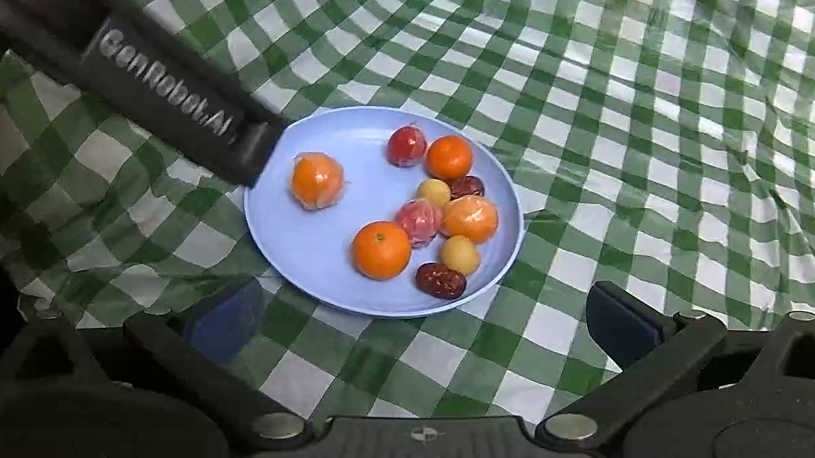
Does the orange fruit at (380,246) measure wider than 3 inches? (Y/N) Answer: N
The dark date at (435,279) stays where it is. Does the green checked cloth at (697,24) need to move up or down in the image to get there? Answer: Down
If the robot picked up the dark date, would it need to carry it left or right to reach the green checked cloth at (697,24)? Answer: Right
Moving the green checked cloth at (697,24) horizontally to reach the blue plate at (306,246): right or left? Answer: Left
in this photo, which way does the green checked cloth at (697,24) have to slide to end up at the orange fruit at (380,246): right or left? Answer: Left
